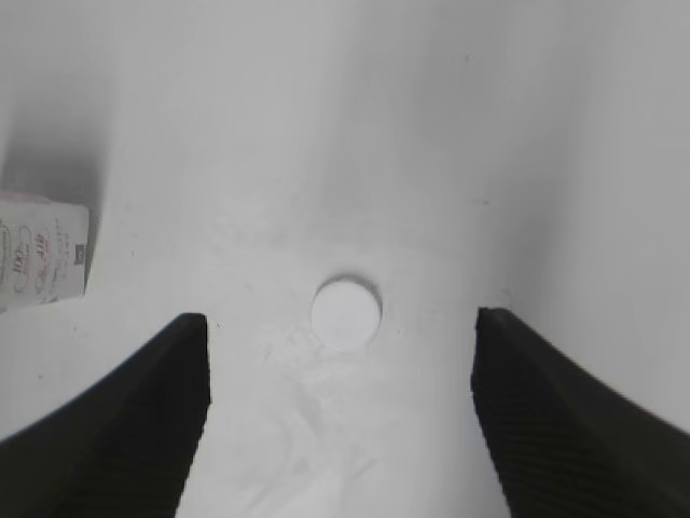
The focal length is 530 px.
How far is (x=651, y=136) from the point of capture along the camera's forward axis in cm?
28.0

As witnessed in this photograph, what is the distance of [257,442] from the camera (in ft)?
1.001

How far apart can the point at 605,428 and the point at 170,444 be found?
0.073 m

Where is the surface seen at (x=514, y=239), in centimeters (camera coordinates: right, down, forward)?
(9.1, 0.0, 28.9)

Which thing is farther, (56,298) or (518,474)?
(56,298)

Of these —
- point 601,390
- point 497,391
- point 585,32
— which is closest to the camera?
point 601,390

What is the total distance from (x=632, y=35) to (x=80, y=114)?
0.302 metres

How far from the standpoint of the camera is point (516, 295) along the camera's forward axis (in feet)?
0.953

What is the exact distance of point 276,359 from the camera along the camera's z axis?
0.302 meters

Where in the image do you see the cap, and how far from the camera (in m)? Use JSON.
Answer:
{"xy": [340, 336], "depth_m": 0.296}

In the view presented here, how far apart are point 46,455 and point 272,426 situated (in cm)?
24.9

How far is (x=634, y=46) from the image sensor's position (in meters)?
0.278

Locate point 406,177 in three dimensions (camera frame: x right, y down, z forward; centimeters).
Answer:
(3.3, -3.4, 29.0)

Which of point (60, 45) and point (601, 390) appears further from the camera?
point (60, 45)

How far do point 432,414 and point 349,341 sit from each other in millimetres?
62

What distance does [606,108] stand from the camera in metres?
0.281

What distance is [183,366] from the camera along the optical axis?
0.339 feet

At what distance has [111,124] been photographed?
300mm
